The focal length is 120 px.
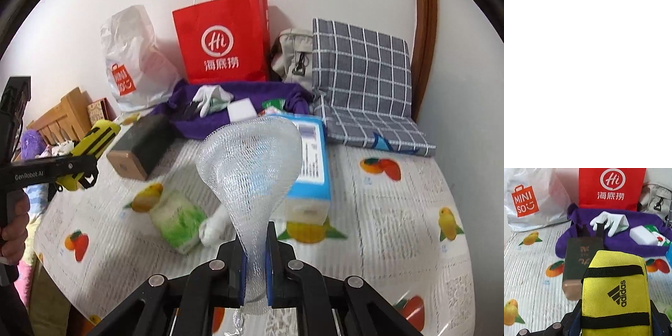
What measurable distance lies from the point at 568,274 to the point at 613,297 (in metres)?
0.121

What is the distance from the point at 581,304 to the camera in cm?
9.9

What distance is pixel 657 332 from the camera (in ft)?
0.195

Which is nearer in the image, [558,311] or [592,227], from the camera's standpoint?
[558,311]

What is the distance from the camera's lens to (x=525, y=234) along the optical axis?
39.5 cm

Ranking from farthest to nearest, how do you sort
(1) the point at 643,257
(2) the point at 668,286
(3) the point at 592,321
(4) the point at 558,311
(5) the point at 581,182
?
(5) the point at 581,182, (1) the point at 643,257, (2) the point at 668,286, (4) the point at 558,311, (3) the point at 592,321

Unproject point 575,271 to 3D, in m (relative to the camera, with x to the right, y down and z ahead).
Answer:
(-0.022, 0.032, 0.205)

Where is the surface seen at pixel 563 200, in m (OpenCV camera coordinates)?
(-0.090, -0.175, 0.387)

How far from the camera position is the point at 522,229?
40.3 cm

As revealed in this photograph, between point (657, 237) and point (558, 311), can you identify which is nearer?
point (558, 311)

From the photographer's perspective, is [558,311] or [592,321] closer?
[592,321]

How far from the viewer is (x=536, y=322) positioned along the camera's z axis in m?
0.196

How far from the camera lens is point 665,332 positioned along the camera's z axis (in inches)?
2.03

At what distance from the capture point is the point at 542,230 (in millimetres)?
402

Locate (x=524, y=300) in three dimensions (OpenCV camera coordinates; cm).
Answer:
(-14.8, 9.8, 23.0)

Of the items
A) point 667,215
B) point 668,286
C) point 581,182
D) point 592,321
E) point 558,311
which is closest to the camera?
point 592,321

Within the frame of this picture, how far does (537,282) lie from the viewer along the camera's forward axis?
0.263m

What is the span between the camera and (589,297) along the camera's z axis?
0.098 metres

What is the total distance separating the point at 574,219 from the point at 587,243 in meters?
0.163

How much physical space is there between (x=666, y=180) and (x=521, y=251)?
67.5 cm

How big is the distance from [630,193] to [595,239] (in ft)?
0.869

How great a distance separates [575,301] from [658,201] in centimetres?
47.6

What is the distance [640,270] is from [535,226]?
39.8 centimetres
